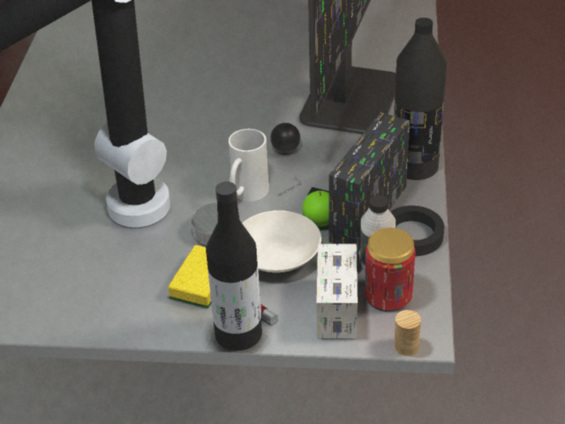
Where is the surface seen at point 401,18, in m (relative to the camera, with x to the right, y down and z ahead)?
(0.270, -0.441, 2.433)

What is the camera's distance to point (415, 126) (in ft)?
6.28

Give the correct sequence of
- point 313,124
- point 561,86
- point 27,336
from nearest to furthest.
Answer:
point 27,336, point 313,124, point 561,86

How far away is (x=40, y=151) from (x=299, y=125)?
20.20 inches

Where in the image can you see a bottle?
(421, 98)

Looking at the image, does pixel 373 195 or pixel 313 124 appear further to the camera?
pixel 313 124

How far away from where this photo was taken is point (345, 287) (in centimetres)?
167.0

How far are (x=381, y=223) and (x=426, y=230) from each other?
0.17 meters

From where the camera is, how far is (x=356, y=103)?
7.109 ft

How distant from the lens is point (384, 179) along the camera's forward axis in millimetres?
1853

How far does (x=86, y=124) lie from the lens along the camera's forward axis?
7.083 ft

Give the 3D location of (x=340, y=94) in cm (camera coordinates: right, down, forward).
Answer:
(11.7, -23.8, 215.8)

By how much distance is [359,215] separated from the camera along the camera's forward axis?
5.896ft

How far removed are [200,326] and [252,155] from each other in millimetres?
338

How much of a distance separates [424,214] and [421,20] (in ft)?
1.10

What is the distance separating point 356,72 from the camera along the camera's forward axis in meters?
2.25

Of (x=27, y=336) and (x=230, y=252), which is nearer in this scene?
(x=230, y=252)

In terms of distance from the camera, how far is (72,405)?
282.4cm
